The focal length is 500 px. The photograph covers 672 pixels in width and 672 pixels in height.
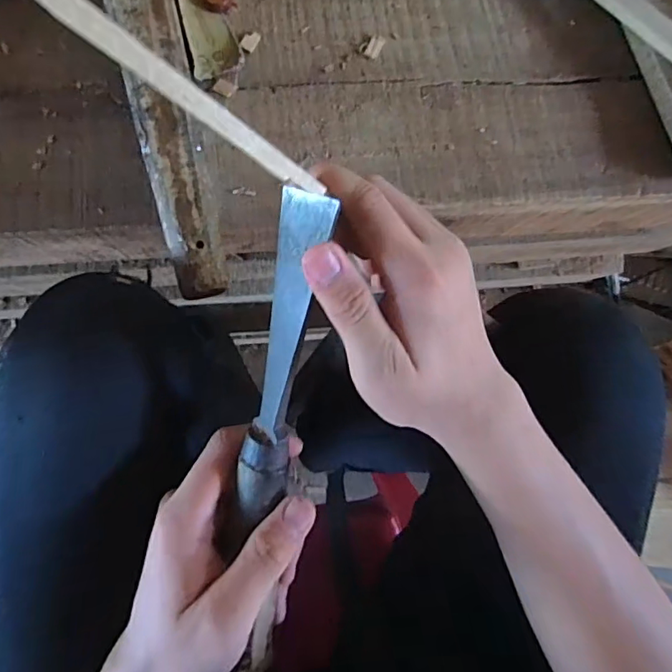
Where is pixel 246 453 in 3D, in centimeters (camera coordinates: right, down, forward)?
(-4.5, 5.4, 25.6)

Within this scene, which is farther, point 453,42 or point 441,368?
point 453,42

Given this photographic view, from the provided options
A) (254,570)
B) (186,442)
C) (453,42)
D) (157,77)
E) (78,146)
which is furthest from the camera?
(453,42)

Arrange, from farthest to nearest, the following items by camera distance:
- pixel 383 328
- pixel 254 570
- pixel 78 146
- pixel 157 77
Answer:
pixel 78 146 → pixel 254 570 → pixel 383 328 → pixel 157 77

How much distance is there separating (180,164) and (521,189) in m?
0.24

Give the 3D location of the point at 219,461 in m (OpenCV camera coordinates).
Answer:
(-0.059, 0.060, 0.263)

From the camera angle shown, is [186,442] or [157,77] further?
[186,442]

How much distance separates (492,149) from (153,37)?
254 mm

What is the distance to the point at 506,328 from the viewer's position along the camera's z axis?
1.163ft

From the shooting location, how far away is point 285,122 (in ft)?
1.15

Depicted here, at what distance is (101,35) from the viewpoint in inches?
5.30

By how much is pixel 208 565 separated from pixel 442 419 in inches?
5.09

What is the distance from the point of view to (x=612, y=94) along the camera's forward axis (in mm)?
377

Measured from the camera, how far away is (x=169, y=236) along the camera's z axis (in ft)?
0.98

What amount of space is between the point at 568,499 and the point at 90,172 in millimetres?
353

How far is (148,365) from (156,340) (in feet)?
0.06

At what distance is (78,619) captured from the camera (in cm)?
28.0

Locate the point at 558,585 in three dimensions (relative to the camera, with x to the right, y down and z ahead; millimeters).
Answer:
(111, 122, 288)

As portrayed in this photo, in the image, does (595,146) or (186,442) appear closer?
(186,442)

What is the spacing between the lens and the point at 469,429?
25.1 cm

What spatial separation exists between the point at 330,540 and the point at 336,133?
348mm

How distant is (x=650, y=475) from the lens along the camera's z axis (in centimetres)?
34.8

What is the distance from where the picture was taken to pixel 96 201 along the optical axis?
0.33 meters
